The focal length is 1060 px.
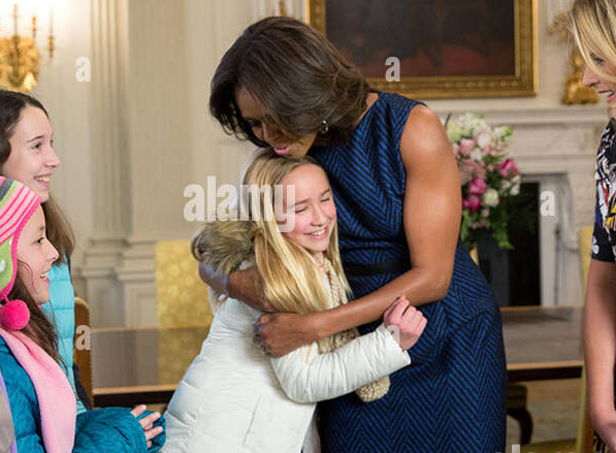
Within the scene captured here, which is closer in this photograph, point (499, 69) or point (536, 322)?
point (536, 322)

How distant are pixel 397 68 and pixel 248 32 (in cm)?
448

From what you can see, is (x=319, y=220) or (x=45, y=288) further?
(x=319, y=220)

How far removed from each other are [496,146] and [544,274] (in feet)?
10.2

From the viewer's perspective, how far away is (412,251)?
2004 millimetres

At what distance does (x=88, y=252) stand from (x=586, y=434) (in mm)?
3885

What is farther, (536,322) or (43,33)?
(43,33)

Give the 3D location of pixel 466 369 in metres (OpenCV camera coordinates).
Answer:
(0.30, 0.28, 2.05)

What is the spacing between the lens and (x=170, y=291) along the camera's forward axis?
4.26m

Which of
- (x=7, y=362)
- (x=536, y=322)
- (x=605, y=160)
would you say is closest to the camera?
(x=7, y=362)

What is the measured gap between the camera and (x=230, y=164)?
6.36 meters

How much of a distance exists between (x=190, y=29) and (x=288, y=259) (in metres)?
4.51

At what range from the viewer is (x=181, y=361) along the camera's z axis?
11.0 feet

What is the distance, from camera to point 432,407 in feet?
6.67

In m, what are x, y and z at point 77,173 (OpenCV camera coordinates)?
(-1.38, -0.32, 6.30)

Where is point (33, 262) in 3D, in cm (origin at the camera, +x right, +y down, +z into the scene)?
(-42, 6, 160)

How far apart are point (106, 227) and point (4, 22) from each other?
4.38 feet

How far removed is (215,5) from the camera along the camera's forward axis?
6.30 m

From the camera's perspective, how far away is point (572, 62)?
665 centimetres

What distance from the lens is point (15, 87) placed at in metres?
5.98

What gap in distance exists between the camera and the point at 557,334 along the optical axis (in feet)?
12.7

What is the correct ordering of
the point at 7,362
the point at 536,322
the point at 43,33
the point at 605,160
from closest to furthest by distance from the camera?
the point at 7,362, the point at 605,160, the point at 536,322, the point at 43,33

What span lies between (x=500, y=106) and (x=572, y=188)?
69 cm
